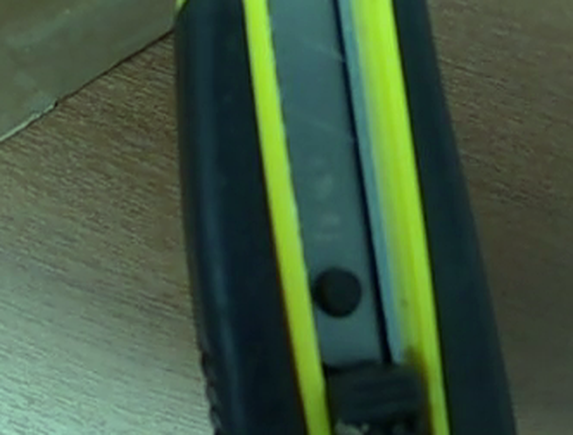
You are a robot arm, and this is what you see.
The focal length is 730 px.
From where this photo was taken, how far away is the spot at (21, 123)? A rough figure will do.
I'd estimate 230 mm.
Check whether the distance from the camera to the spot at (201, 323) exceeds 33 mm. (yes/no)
Yes
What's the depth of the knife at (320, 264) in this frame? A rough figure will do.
Around 77 mm.
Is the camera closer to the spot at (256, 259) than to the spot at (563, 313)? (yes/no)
Yes
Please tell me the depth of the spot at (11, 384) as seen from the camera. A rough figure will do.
228 mm from the camera.
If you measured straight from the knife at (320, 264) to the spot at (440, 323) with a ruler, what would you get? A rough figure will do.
Just about 14 mm.
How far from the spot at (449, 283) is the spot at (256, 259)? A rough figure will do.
Somewhere around 21 mm.
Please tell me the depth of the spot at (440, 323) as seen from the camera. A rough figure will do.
77 mm, roughly.
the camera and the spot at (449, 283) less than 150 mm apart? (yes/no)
Yes
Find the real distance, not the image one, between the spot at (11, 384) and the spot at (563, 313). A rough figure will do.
~198 mm
